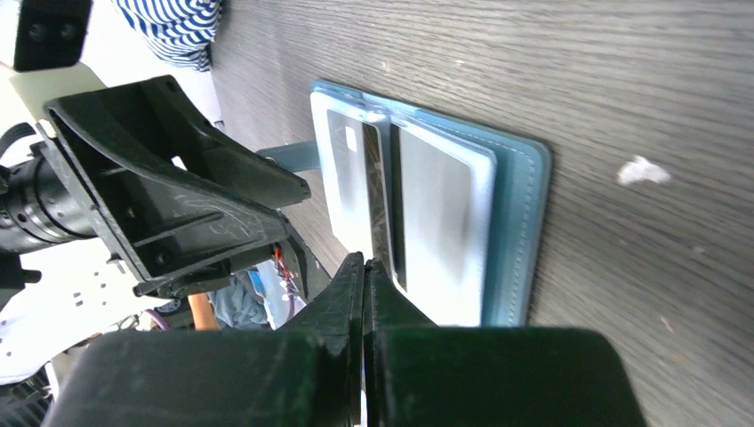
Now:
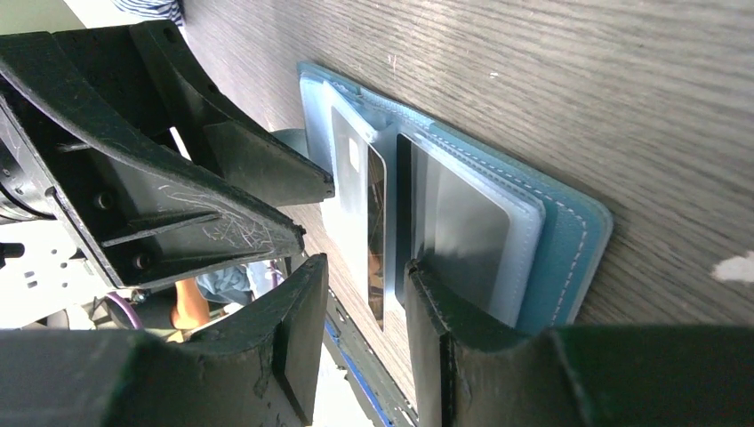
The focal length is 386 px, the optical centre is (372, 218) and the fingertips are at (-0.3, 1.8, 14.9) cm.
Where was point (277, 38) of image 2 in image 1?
[294, 66]
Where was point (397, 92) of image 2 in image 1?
[391, 91]
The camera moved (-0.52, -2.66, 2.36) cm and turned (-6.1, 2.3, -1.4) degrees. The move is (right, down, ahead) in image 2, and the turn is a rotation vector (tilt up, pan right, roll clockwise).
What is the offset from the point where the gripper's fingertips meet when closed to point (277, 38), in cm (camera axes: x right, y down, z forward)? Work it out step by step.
Match in image 1: (294, 66)
Lens distortion: small
With the camera's turn undone = (294, 66) rotated by (6.1, -2.3, 1.4) degrees = (278, 12)
Shift in y = 12 - 38 = -26 px
Pixels from centre = 12 - 218 = -206 px
Depth = (focal length * move down - pixels from centre * move ahead) / shift = (386 * (-2.66) - (-206) * 2.36) / (-26) = (-1026.76 - (-486.16)) / (-26) = -540.6 / (-26) = 20.8 cm
Right of the camera = (x - centre x) * depth / focal length = (277 - 372) * 20.8 / 386 = -5.1 cm
Down from the camera = (y - centre y) * depth / focal length = (38 - 218) * 20.8 / 386 = -9.7 cm
Offset = (right, down, depth) - fingertips = (-5.1, -9.7, 20.8) - (-0.3, 1.8, 14.9) = (-4.8, -11.5, 5.9) cm
Would the fingertips close on that exact spot? no
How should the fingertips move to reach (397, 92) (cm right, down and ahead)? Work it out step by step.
Match in image 1: (391, 91)
Lens distortion: small
With the camera's turn undone = (391, 91) rotated by (6.1, -2.3, 1.4) degrees = (380, 44)
Shift in y = 44 - 92 = -48 px
Pixels from centre = 44 - 218 = -174 px
Depth = (focal length * move down - pixels from centre * move ahead) / shift = (386 * (-2.66) - (-174) * 2.36) / (-48) = (-1026.76 - (-410.64)) / (-48) = -616.12 / (-48) = 12.8 cm
Right of the camera = (x - centre x) * depth / focal length = (397 - 372) * 12.8 / 386 = 0.8 cm
Down from the camera = (y - centre y) * depth / focal length = (92 - 218) * 12.8 / 386 = -4.2 cm
Offset = (right, down, depth) - fingertips = (0.8, -4.2, 12.8) - (-0.3, 1.8, 14.9) = (1.1, -6.0, -2.1) cm
Would the fingertips close on that exact spot? no
